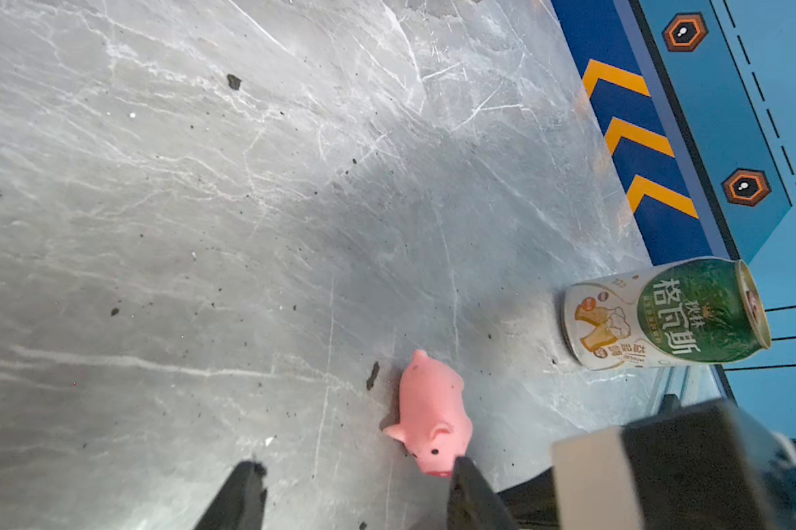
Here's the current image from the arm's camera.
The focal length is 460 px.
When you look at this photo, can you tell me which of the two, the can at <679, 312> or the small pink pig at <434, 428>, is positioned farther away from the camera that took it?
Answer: the can
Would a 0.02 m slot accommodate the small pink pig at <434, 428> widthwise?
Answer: no
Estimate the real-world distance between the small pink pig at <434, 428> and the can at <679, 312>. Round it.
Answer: roughly 20 cm
